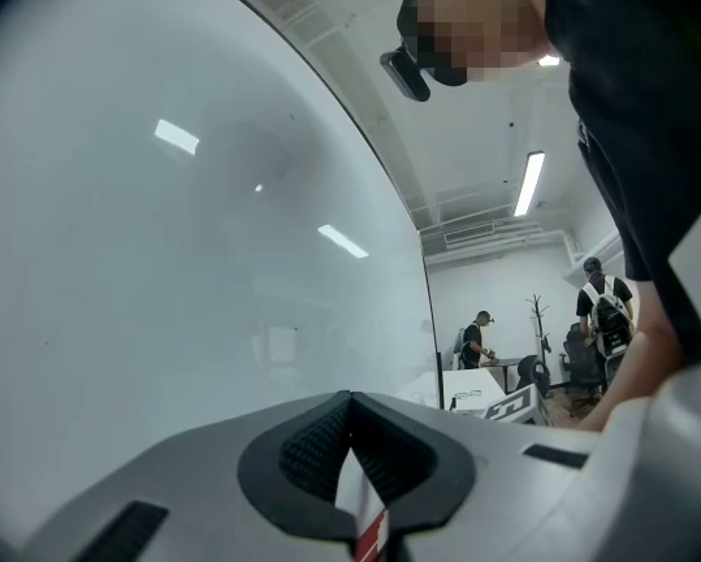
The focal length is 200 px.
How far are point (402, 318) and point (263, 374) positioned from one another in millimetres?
370

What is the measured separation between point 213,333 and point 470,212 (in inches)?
169.47

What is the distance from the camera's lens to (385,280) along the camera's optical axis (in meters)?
0.391

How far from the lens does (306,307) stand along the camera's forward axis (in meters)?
0.181

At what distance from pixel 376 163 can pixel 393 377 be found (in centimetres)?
56.4

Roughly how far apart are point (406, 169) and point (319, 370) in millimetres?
3128

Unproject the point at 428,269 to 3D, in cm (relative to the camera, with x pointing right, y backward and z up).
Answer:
(174.9, -423.5, 26.2)

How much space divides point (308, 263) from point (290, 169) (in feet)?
0.353

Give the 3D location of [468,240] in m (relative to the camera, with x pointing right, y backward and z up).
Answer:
(2.250, -3.401, 0.809)

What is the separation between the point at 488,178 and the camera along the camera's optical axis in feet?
8.449

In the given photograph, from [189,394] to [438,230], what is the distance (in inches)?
170.89

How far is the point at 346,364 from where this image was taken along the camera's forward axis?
0.219m

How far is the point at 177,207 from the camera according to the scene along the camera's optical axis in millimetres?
95

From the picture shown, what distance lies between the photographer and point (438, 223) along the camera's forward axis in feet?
11.365

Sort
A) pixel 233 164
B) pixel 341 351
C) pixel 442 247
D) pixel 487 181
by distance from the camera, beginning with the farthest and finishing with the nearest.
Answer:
pixel 442 247, pixel 487 181, pixel 341 351, pixel 233 164

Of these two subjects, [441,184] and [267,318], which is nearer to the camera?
[267,318]

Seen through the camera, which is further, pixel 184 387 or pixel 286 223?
pixel 286 223

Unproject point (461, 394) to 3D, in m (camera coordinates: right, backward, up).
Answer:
(0.782, -1.138, -0.790)

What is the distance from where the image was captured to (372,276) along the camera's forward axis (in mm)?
336

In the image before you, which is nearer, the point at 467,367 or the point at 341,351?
the point at 341,351

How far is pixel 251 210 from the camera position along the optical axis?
14.6cm

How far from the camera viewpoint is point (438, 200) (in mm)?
3167

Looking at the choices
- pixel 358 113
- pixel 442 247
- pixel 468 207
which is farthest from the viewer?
pixel 442 247
